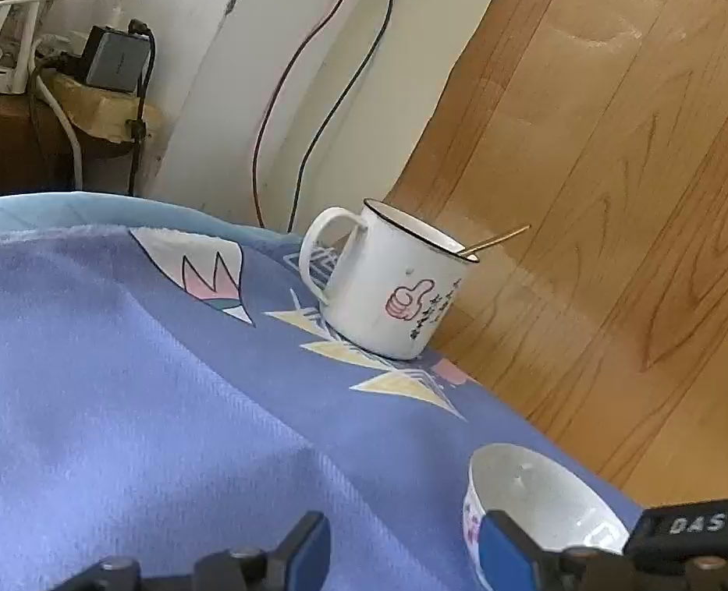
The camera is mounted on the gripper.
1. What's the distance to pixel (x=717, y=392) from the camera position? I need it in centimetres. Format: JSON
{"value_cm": 38.2}
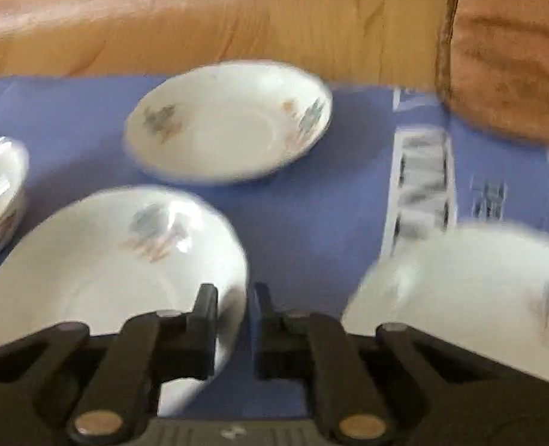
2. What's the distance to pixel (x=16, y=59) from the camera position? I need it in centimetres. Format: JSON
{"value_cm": 37.8}
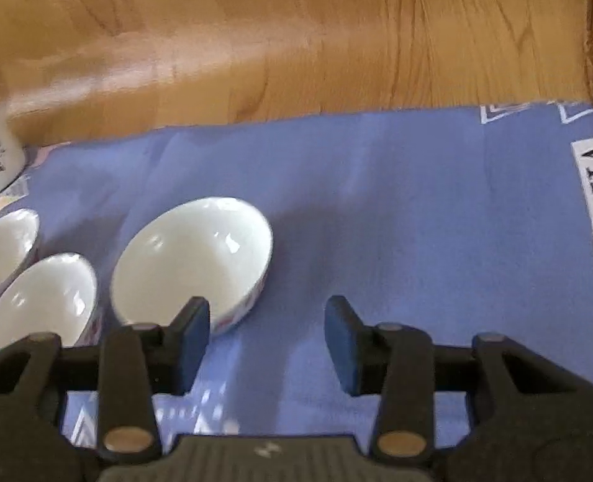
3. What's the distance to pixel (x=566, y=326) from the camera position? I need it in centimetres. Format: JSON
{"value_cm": 18.5}
